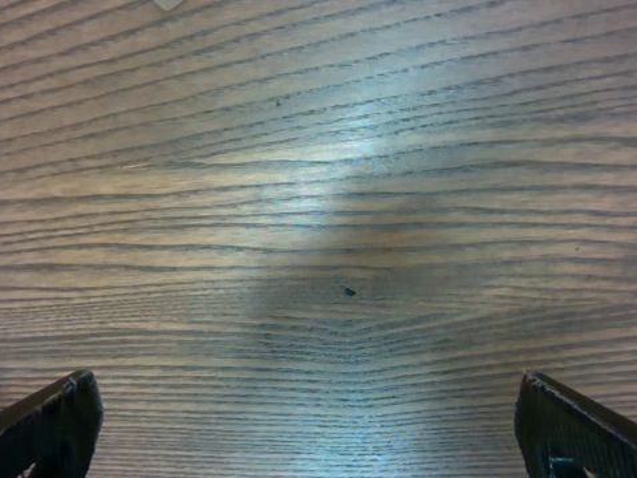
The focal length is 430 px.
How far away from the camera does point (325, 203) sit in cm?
17.7

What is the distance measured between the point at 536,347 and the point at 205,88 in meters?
0.171

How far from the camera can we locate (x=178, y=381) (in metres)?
0.194

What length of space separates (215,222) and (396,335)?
3.52 inches

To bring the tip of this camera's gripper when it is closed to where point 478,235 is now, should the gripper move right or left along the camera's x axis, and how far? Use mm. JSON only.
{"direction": "right", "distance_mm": 66}

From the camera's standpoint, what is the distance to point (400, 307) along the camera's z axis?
0.178m

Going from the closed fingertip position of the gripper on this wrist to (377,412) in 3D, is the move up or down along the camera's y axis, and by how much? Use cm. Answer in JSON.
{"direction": "down", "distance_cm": 3.9}

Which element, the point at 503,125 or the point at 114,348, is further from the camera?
the point at 114,348

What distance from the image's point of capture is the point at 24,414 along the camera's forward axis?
0.229ft

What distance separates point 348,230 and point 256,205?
4.0cm

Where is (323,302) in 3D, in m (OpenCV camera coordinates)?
(0.002, 0.026, 0.182)

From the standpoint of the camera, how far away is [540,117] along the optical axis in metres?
0.164

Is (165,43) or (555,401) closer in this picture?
(555,401)

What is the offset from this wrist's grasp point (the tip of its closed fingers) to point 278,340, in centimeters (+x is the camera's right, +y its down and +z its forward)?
(-1.4, 0.9, 9.1)

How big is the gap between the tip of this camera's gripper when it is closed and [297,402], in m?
0.101

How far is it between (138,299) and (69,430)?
11.5cm

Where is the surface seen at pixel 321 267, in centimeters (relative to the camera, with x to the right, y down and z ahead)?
(0.1, 1.2, 18.0)

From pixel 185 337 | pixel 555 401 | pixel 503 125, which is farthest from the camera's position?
pixel 185 337

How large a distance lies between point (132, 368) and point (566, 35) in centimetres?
22.6

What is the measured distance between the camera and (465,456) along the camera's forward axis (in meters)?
0.182

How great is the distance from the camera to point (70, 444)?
0.271 ft

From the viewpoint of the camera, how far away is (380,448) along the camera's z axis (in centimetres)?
18.6

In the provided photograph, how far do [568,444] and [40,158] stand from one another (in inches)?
8.49

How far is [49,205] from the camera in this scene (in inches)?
7.53

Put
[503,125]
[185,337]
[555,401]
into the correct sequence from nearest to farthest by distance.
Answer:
[555,401], [503,125], [185,337]

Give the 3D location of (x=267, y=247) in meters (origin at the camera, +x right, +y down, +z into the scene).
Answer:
(-0.022, 0.004, 0.181)

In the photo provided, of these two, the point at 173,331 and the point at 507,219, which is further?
the point at 173,331
